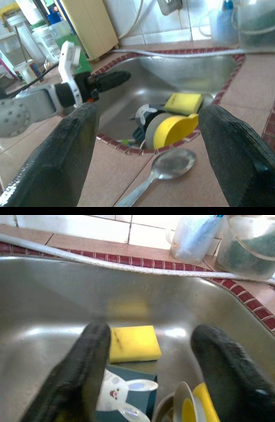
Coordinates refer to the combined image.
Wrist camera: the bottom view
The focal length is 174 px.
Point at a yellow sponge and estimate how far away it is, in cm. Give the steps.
Pixel: (134, 342)
Edges: (134, 326), (136, 362)
Size in pixels = sqrt((136 - 134)^2 + (362 - 326)^2) = 36 px
True size: about 6.9 cm
Depth = focal length * true size / size in pixels = 174 * 6.9 / 36 = 33.4 cm
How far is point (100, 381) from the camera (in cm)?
7.9
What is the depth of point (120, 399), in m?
0.201
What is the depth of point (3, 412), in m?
0.223
